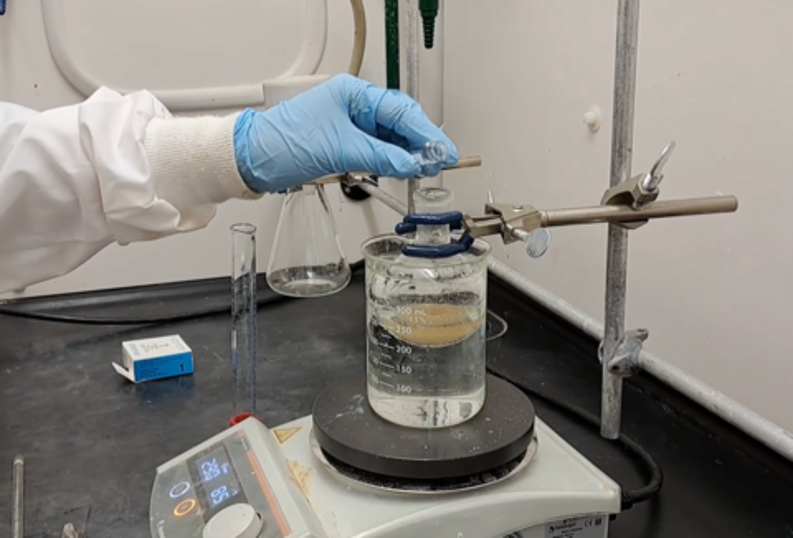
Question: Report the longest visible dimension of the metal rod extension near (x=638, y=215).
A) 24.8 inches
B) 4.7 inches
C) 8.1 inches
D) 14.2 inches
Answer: B

